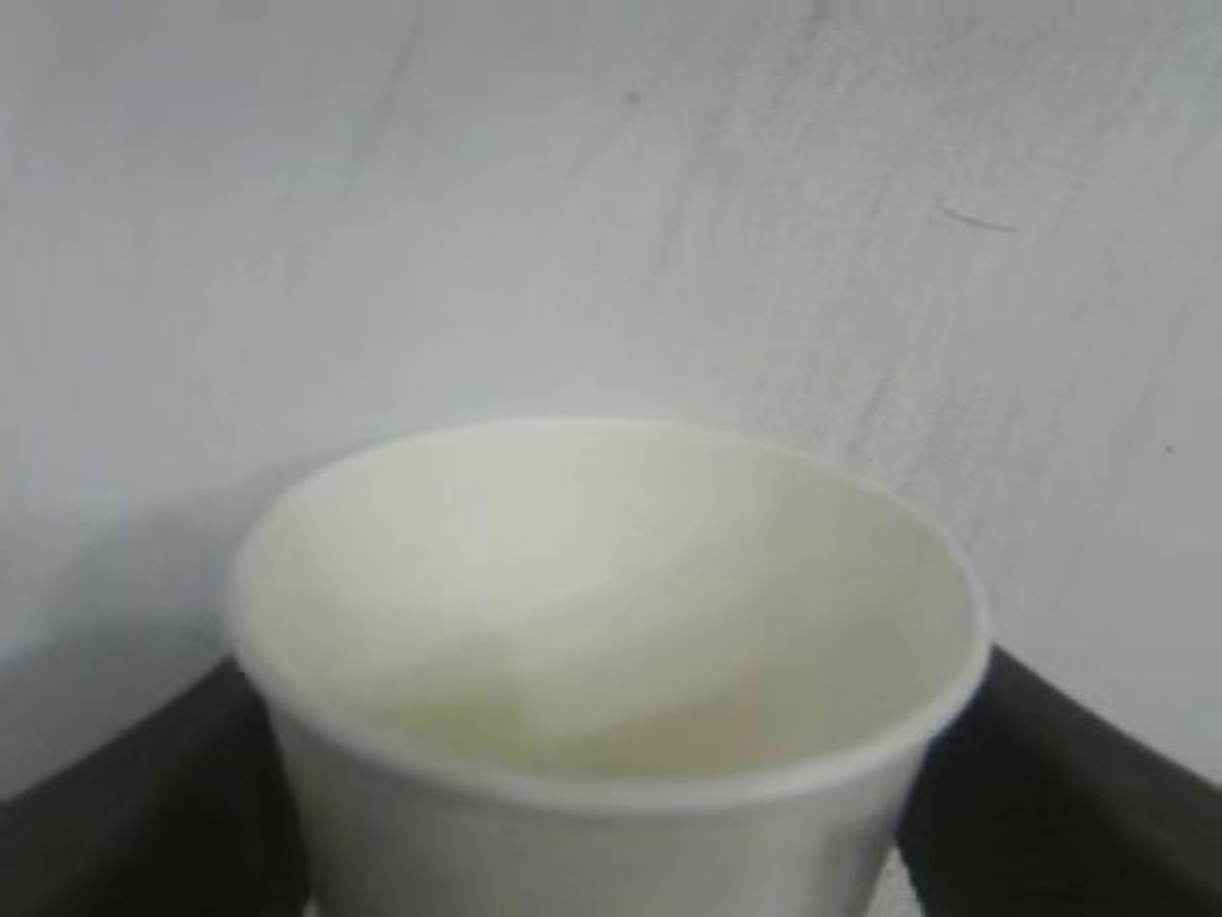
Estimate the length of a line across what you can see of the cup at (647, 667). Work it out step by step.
Real size ~ 7.3 cm
Edge pixels: (243, 667), (984, 667)
Apparent size = 984 - 243 = 741 px
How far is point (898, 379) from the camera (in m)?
0.13
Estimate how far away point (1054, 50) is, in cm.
11.8
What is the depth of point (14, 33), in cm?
11.5
